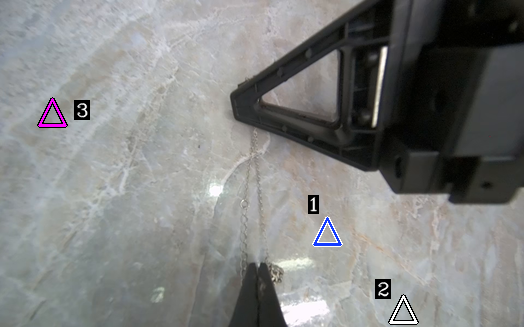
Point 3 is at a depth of 88 mm.
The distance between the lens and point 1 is 118 mm.
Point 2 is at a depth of 121 mm.
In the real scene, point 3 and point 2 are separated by 229 mm, point to point.
